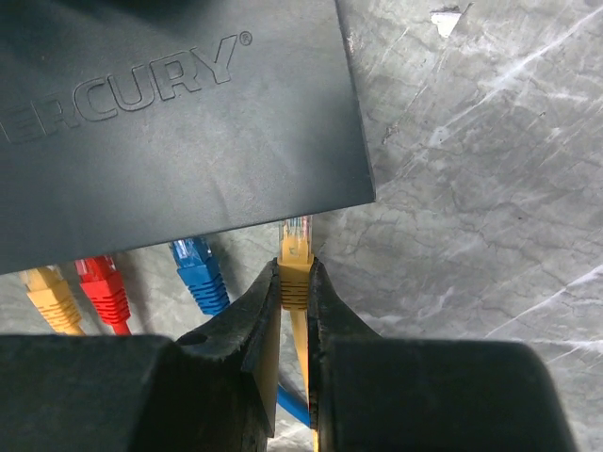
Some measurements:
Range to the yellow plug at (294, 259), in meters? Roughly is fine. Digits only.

0.14

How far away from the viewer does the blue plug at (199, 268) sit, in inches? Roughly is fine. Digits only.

6

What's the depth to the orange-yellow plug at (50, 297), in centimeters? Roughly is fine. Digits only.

16

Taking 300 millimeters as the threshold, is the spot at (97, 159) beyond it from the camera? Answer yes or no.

no

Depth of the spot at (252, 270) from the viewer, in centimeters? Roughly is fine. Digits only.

16

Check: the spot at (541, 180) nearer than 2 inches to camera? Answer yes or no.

no

